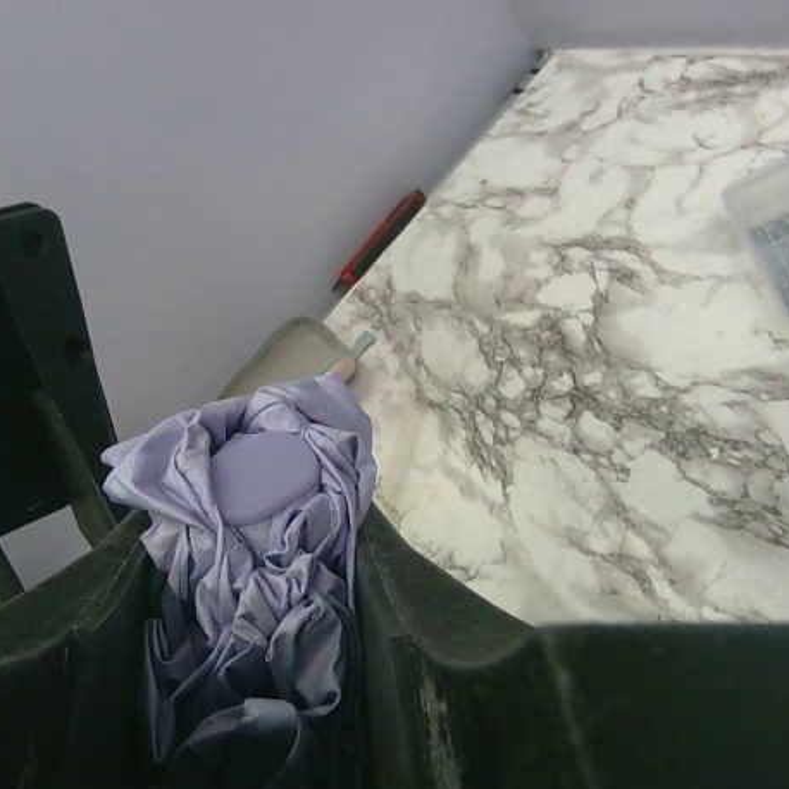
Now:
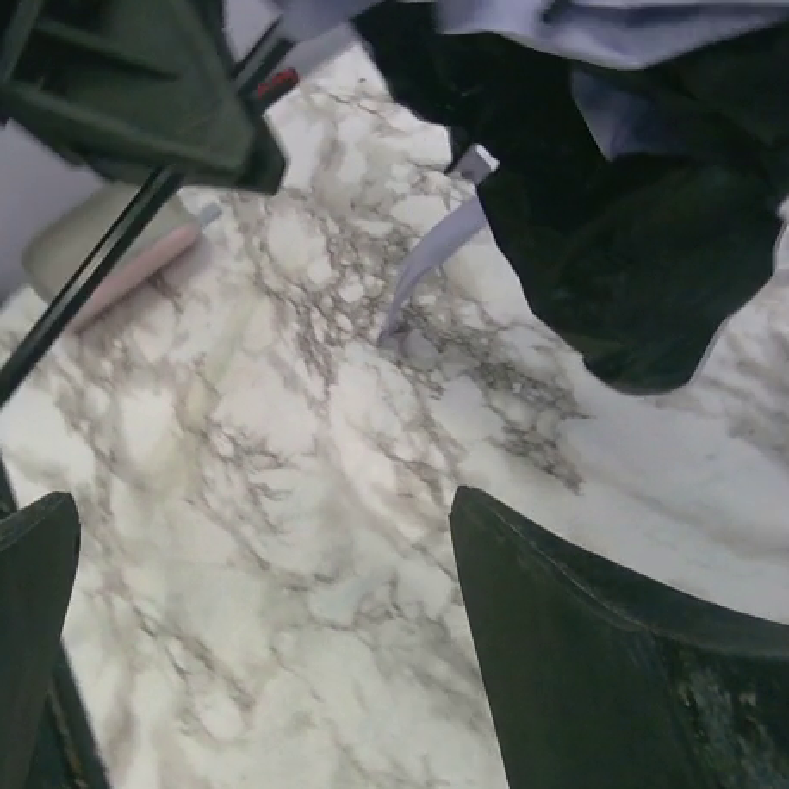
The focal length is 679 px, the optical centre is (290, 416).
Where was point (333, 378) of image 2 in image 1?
[509, 478]
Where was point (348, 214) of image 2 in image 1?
[495, 311]
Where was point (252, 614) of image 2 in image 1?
hidden
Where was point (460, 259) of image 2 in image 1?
[620, 328]
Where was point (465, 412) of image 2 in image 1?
[661, 490]
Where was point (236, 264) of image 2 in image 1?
[397, 384]
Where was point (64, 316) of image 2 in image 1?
moved
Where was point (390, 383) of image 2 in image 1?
[569, 473]
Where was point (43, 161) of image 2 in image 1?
[215, 332]
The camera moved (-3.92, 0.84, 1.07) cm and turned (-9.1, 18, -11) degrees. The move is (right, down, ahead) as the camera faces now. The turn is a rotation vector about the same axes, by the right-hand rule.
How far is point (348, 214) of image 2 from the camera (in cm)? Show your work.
In image 1: (495, 311)
Lens distortion: small
Without the rotation = (495, 311) rotated by (9.1, -18, 11) degrees = (306, 225)
Disparity in x = 306 - 348 = -42 px
Pixels from centre = 306 - 290 = 16 px
Depth = (focal length × move right - pixels from centre × move ahead) / disparity = (679 × (-3.92) - 16 × 1.07) / (-42) = (-2661.68 - 17.12) / (-42) = -2678.8 / (-42) = 63.8 cm
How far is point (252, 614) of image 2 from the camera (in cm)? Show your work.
In image 1: hidden, so can't triangulate
Estimated depth ≈ 48.8 cm
